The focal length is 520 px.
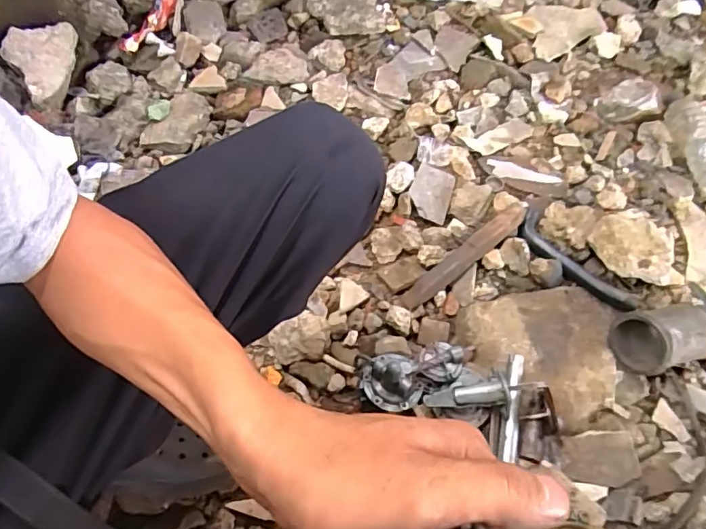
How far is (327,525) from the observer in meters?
0.18

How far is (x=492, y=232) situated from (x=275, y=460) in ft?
2.00

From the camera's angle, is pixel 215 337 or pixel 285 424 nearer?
pixel 285 424

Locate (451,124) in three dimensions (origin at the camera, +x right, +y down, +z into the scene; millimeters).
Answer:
(168, -241, 890)

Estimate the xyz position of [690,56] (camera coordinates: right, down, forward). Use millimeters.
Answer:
(590, -365, 922)

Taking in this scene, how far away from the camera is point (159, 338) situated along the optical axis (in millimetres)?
263

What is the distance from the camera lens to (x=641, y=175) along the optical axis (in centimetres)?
86.8

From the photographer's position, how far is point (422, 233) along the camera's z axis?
2.588 ft

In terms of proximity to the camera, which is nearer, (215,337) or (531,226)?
(215,337)

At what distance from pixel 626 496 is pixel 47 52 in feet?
3.42

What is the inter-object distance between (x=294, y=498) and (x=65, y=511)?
0.836ft

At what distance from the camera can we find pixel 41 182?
0.29 m

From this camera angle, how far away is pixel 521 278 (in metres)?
0.77

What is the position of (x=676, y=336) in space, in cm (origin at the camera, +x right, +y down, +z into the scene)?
(40.1, 8.9, 66.5)

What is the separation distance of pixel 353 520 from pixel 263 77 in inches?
33.45

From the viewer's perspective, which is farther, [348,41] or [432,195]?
[348,41]

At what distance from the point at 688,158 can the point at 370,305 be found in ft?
1.85

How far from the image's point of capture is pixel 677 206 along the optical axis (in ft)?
2.70

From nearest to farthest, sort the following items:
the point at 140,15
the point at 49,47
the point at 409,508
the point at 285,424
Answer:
the point at 409,508, the point at 285,424, the point at 49,47, the point at 140,15

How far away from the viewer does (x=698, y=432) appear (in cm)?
69.6

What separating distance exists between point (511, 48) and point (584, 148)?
229 mm

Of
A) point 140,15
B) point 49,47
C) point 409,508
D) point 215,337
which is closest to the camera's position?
point 409,508

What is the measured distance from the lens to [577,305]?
29.52 inches
